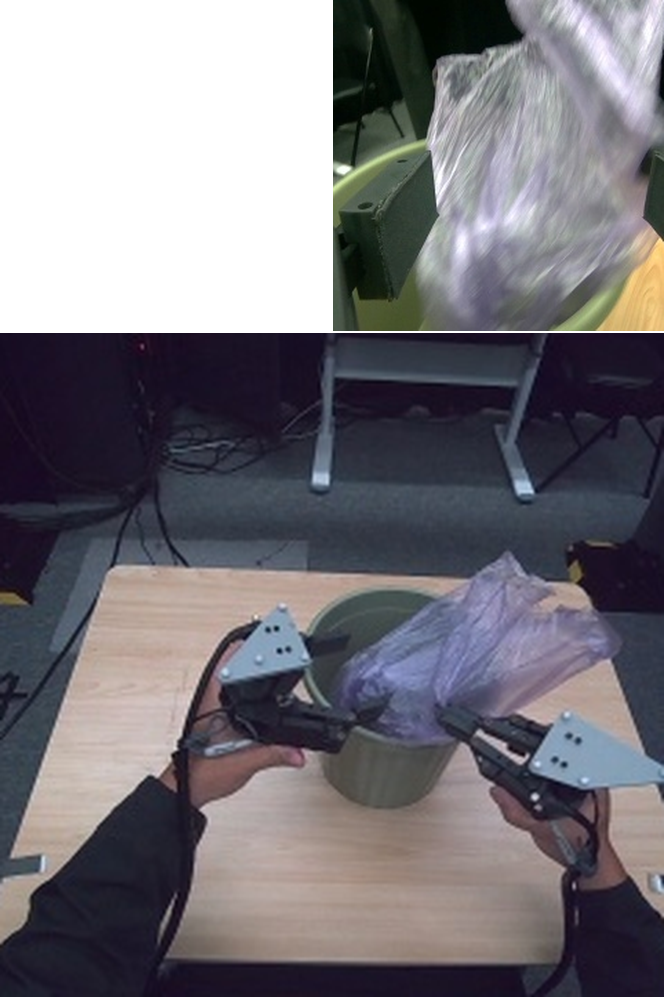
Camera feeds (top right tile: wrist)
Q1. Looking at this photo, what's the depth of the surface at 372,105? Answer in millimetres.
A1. The surface at 372,105 sits 2358mm from the camera.

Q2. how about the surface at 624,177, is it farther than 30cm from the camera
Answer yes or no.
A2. no

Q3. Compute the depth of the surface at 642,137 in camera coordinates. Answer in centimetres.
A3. Relative to the camera, the surface at 642,137 sits at a depth of 13.3cm.

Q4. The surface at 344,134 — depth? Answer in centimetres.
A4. The distance between the lens and the surface at 344,134 is 230.6cm.

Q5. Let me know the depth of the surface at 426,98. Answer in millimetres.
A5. The distance between the lens and the surface at 426,98 is 1529mm.

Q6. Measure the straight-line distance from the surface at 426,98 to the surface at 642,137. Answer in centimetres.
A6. From the surface at 426,98 to the surface at 642,137 it is 149.5cm.

